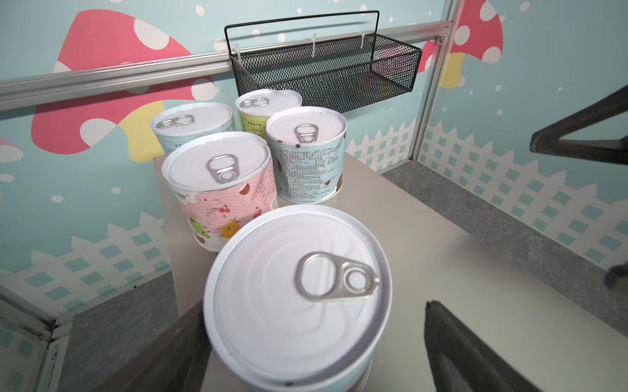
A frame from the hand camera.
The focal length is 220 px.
Need to know: does aligning with the blue coconut-print can at (188, 121) require a leftward move of the jaws? Return a boolean.
True

I'm trying to aim at the yellow-green can at (258, 104) — tell me the sideways and up/down shift.
Left by 6.4 cm, up by 5.7 cm

Along the tool's pointing axis, how far past the tip is the blue coconut-print can at (188, 121)?
15.9 cm

How far does the TCP still need to travel forward to reach the level of the yellow-green can at (258, 104)?
20.1 cm

